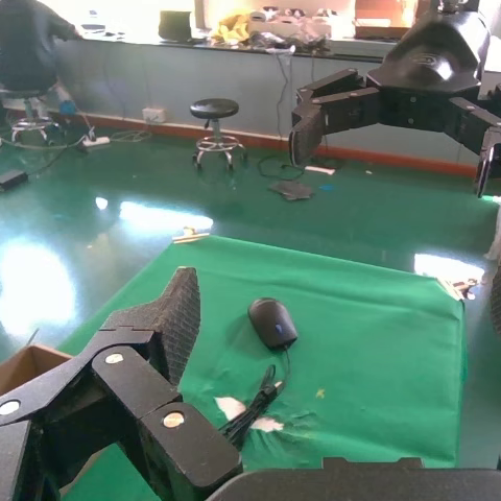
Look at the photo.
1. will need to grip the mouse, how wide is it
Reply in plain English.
The estimated width of the mouse is 5.7 cm.
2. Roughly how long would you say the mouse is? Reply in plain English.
The estimate for the length of the mouse is 8.7 cm.
